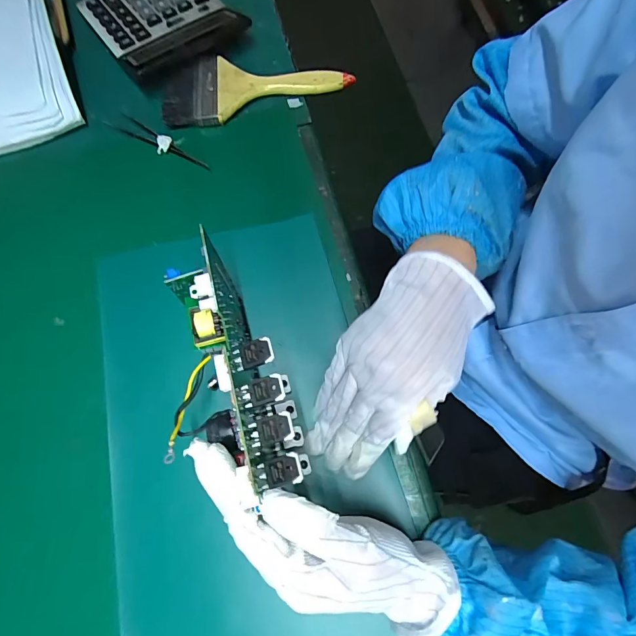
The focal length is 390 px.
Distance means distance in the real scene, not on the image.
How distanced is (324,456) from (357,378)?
2.93 inches

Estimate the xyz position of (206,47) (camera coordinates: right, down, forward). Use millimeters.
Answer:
(-128, -311, 452)

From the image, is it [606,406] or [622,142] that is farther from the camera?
[606,406]

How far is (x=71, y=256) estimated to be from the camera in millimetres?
460

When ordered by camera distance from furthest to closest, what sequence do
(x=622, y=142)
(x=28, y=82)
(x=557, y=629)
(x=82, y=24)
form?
(x=82, y=24) > (x=28, y=82) > (x=557, y=629) > (x=622, y=142)

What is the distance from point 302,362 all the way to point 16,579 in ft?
1.082

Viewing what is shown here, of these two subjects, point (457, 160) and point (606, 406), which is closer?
point (606, 406)

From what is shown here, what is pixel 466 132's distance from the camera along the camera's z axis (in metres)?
0.326

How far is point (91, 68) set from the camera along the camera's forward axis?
1.489 feet

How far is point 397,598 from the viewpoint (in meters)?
0.215

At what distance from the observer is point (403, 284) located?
0.285 meters

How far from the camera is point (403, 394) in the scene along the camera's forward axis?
257 millimetres

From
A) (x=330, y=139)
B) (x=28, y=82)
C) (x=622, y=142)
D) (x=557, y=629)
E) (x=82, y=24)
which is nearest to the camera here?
(x=622, y=142)

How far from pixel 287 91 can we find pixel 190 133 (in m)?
0.120

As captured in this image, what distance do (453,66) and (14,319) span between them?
1460 mm

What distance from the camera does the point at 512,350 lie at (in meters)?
0.311

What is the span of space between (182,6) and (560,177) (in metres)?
0.488

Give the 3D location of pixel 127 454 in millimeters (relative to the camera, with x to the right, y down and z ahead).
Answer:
(-164, 119, 330)

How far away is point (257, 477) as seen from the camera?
0.683 ft

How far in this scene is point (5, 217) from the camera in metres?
0.435

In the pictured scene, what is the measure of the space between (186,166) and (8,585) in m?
0.434

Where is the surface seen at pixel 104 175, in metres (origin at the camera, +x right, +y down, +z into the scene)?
(-0.244, -0.162, 0.442)

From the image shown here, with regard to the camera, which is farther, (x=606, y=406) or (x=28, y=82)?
(x=28, y=82)
